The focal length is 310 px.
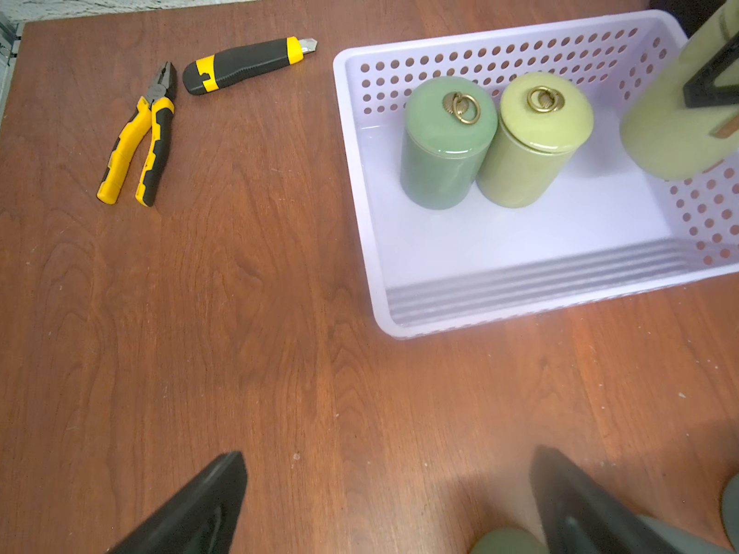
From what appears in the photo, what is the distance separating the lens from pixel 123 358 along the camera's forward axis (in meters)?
0.300

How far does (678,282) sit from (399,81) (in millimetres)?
298

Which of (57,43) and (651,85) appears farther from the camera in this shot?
(57,43)

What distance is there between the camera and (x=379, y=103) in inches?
13.53

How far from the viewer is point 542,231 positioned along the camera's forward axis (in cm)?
31.6

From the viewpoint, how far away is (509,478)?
0.252 meters

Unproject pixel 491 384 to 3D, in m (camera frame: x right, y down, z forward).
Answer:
(0.113, 0.093, 0.276)

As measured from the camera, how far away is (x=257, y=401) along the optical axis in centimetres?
28.2

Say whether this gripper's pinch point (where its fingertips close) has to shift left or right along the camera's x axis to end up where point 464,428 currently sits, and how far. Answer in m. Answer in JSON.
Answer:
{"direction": "right", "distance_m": 0.078}

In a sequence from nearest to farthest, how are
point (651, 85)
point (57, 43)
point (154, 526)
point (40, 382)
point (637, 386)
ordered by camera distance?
point (154, 526)
point (651, 85)
point (637, 386)
point (40, 382)
point (57, 43)

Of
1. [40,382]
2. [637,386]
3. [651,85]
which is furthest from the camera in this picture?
[40,382]

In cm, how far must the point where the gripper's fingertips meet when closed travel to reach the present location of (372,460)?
19.3

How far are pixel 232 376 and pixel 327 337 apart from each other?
0.091 metres

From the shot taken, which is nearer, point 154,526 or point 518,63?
point 154,526

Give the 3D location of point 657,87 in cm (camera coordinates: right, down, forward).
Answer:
(22.8, -14.0, 23.3)

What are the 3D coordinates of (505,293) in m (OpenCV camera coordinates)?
(0.135, 0.016, 0.299)

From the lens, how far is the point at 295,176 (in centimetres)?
35.2

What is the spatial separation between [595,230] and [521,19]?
11.72 inches

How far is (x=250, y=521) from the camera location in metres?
0.254

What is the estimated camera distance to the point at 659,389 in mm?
265

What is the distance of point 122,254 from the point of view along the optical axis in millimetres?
333

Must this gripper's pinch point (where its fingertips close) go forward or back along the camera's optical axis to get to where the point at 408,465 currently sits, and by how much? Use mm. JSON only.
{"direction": "forward", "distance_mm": 166}

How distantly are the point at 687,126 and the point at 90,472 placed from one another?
53.8 centimetres

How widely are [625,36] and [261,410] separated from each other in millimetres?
502

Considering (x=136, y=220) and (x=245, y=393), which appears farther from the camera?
(x=136, y=220)

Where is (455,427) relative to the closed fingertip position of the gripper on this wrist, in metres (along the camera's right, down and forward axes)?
(0.069, 0.072, 0.173)

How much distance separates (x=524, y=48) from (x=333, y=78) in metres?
0.218
